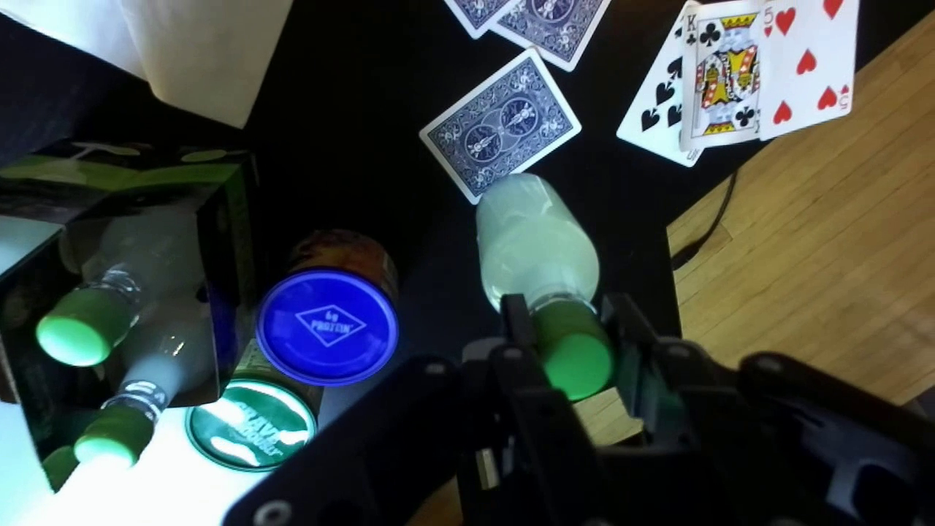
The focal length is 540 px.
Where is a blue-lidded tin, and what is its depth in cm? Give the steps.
Location: (326, 320)
Edge pixels: (327, 231), (327, 385)
Size in the image = 385 - 231 = 154 px
Physical size ≈ 10.1 cm
Distance from the camera = focal length · physical size / size in the image = 540 · 10.1 / 154 = 35.4 cm
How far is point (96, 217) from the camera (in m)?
0.241
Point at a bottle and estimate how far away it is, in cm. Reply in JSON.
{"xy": [147, 260], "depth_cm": 24.6}
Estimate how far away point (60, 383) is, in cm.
23.6
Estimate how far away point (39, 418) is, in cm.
22.4
